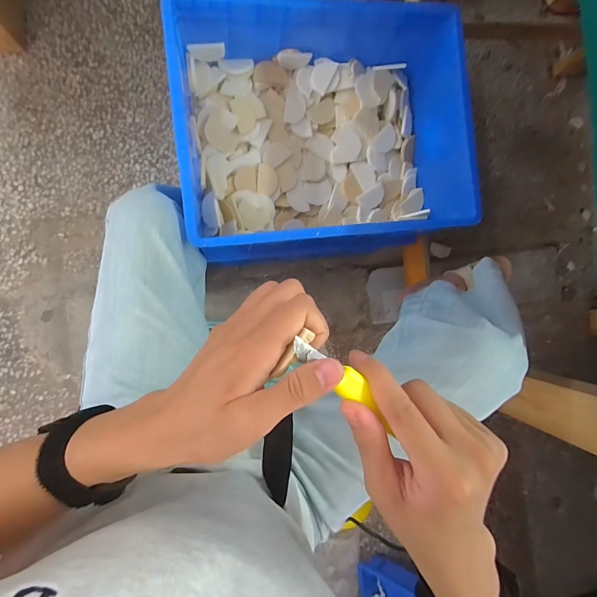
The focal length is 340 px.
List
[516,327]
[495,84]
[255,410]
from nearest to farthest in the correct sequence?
[255,410], [516,327], [495,84]

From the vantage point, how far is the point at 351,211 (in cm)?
73.3

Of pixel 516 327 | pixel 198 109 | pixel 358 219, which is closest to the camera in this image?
pixel 516 327

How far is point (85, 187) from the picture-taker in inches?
34.87

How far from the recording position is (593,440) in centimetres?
49.3

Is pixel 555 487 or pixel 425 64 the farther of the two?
pixel 555 487

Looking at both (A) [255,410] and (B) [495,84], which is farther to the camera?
(B) [495,84]

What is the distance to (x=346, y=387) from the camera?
0.196 m

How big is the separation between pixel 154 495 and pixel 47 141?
3.163ft

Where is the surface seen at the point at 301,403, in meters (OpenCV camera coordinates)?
(0.002, 0.055, 0.178)

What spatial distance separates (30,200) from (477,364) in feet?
3.464

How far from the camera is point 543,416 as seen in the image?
569 millimetres

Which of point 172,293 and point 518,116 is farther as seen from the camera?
point 518,116

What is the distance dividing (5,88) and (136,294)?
32.42 inches

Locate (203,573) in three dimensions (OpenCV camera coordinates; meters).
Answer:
(-0.051, 0.147, 0.185)

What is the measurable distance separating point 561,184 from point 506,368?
1.018m

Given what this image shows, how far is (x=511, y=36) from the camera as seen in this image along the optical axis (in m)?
1.026

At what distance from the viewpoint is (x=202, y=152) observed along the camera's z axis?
64.7cm

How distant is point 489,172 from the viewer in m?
1.067

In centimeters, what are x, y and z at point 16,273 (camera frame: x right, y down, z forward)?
(-71.3, -6.3, 85.4)

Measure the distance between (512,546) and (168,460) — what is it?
129.6 centimetres

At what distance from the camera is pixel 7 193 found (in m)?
0.847

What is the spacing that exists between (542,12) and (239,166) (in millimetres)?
1140
